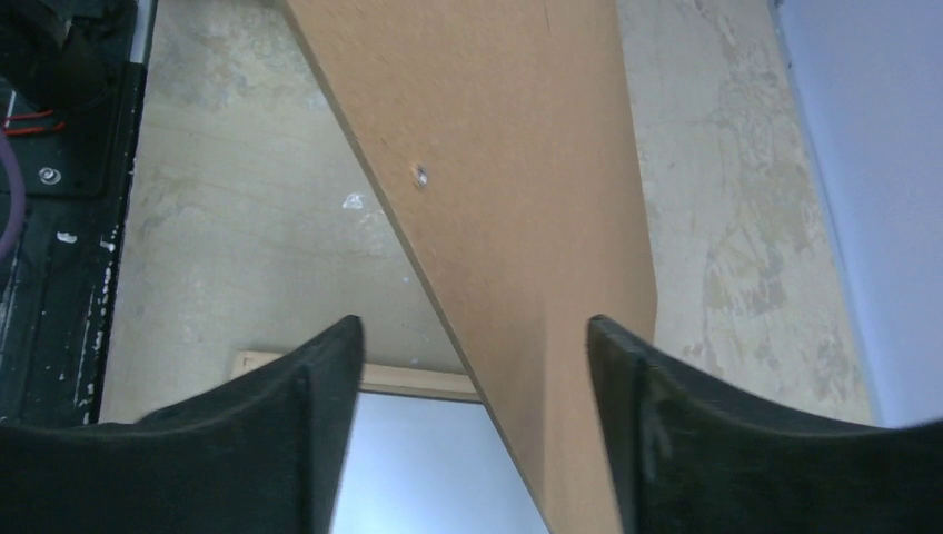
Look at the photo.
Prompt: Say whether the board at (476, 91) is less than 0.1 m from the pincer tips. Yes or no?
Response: yes

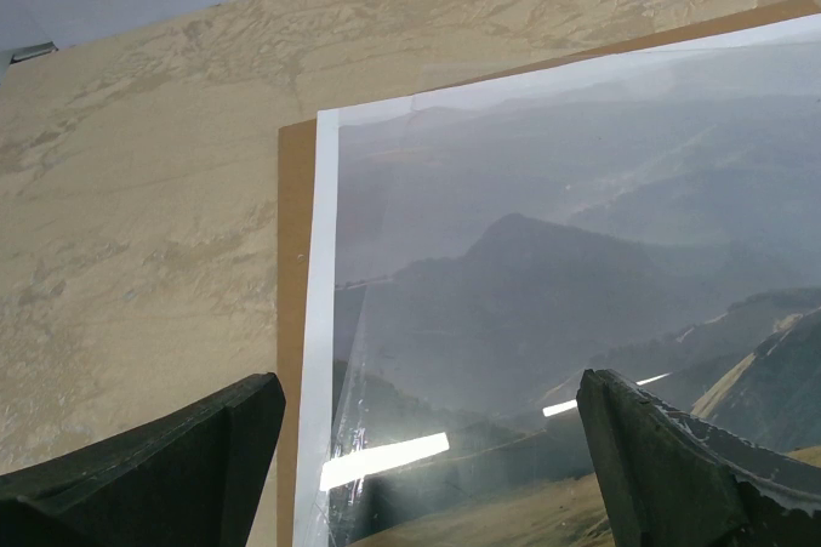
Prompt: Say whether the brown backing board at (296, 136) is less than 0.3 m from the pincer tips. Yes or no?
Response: yes

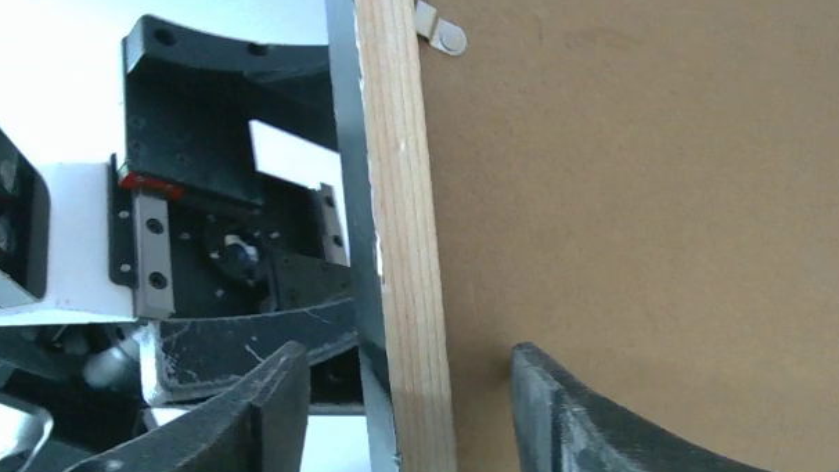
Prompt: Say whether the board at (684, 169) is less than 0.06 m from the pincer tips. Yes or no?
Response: no

